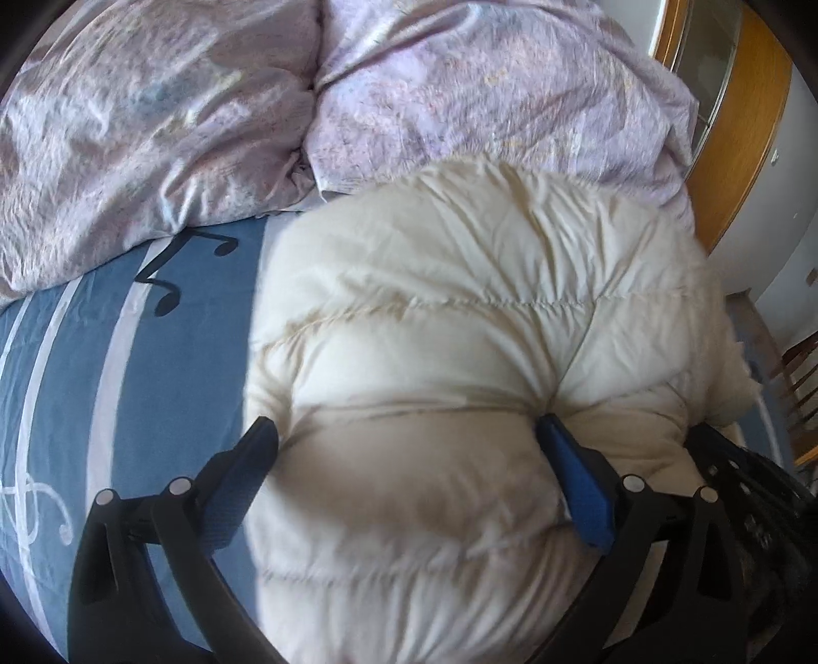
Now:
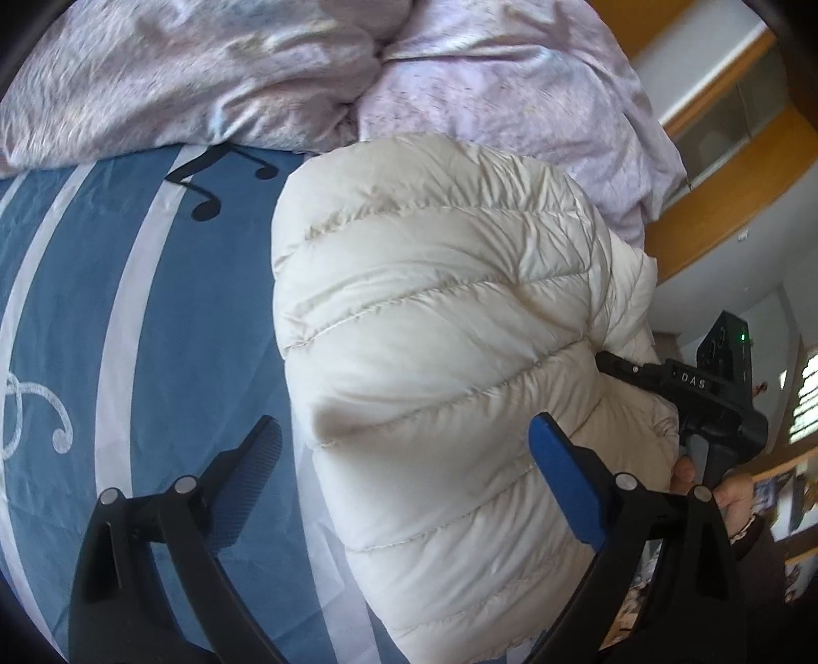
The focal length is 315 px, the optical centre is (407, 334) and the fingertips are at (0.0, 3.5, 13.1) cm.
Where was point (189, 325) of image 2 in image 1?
[154, 425]
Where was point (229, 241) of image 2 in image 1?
[186, 332]
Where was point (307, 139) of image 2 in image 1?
[257, 199]
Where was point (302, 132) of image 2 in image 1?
[249, 194]
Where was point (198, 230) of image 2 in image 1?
[160, 325]
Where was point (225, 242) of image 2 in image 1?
[183, 334]
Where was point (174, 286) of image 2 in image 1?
[141, 388]
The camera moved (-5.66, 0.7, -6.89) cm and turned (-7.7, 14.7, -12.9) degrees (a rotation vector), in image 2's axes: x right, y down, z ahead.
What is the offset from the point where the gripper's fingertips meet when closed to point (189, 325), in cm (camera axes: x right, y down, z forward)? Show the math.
In image 1: (154, 425)
Lens distortion: too large to triangulate
Depth by eye ≈ 17.0 cm
Right of the camera ≈ -14.2 cm
Down from the camera ≈ -0.6 cm
From the fingertips = (right, down, depth) - fingertips = (-14.2, -0.6, 17.0) - (0.0, 3.5, 13.1) = (-14.2, -4.1, 3.9) cm
Between the fingers? no
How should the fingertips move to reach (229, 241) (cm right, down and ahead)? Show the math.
In image 1: (186, 332)
Lens distortion: too large to triangulate
Depth by eye ≈ 20.5 cm
Right of the camera ≈ -13.6 cm
Down from the camera ≈ -7.0 cm
From the fingertips = (right, down, depth) - fingertips = (-13.6, -7.0, 20.5) - (0.0, 3.5, 13.1) = (-13.6, -10.5, 7.4) cm
Between the fingers? no
